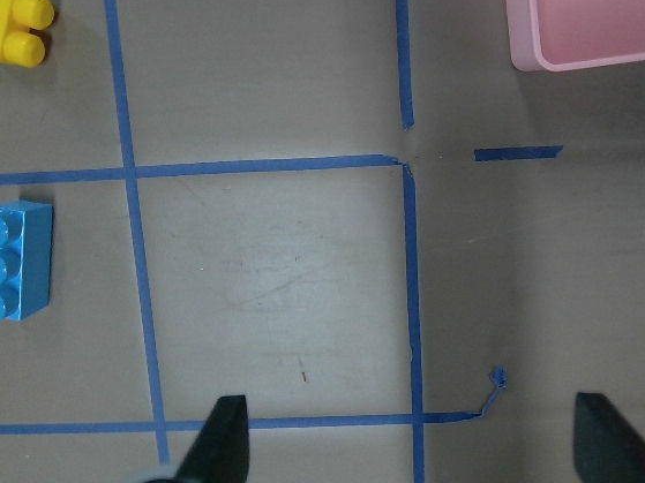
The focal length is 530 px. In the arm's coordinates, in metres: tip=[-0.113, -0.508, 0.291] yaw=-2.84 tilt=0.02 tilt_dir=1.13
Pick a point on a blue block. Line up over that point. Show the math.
Blue block: pixel (24, 220)
Spot straight below the gripper: (394, 229)
Gap right in the image ≈ -0.300 m
Gap up in the image ≈ 0.019 m
Image right, in the arm's axes = (cos(yaw), sin(yaw)) = (cos(-2.84), sin(-2.84)) = (-0.955, -0.297)
Image up, in the arm's axes = (-sin(yaw), cos(yaw)) = (0.297, -0.955)
Move = gap right × image right + gap up × image up = -0.300 × (-0.955, -0.297) + 0.019 × (0.297, -0.955) = (0.292, 0.071) m
New position = tip + move = (-0.113, -0.508) + (0.292, 0.071) = (0.179, -0.437) m
Length of the move = √(0.292² + 0.071²) = 0.301 m
Lined up before moving (within 0.02 m)? 0.301 ≥ 0.02, so no
